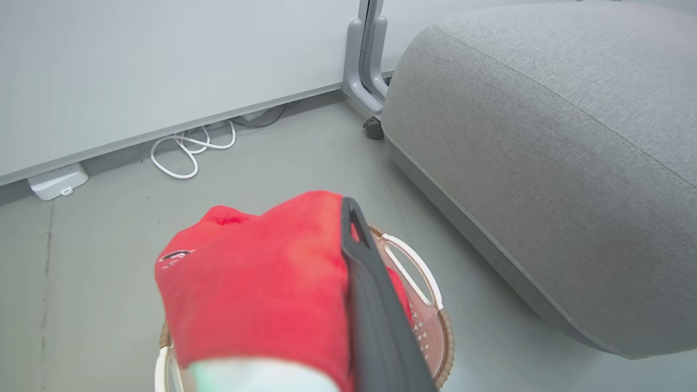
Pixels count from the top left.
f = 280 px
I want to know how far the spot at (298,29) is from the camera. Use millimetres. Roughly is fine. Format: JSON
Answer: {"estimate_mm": 584}
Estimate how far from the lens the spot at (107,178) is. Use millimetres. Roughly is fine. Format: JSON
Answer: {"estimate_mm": 572}
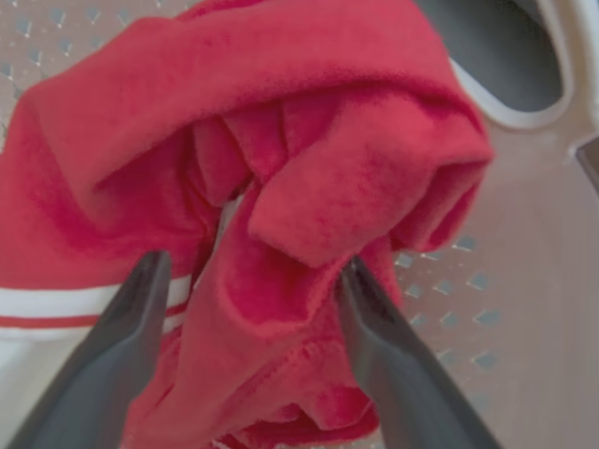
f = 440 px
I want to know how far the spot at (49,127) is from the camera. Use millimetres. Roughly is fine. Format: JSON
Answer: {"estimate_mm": 92}
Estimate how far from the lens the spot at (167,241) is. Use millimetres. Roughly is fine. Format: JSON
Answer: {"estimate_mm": 102}
